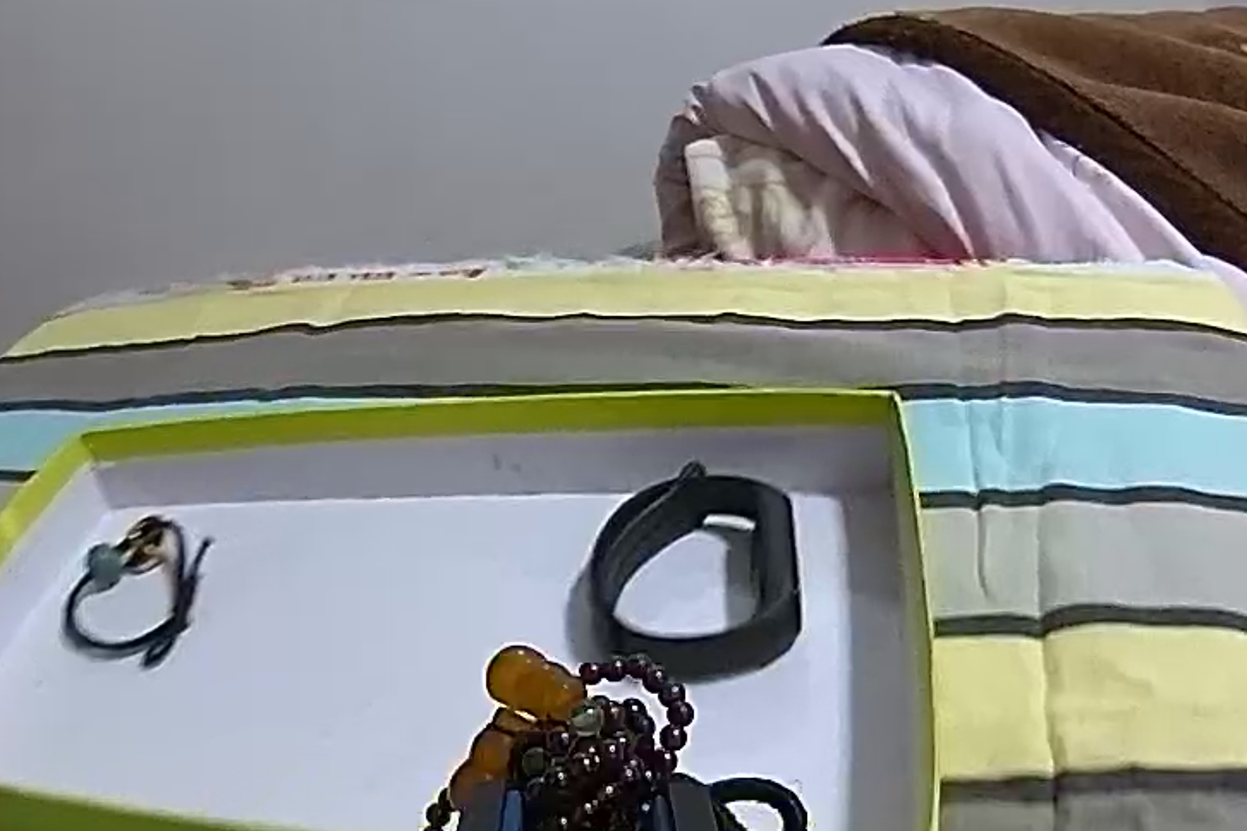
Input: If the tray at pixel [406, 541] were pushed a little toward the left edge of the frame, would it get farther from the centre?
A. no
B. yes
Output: B
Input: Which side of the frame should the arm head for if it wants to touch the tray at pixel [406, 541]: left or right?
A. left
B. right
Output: A
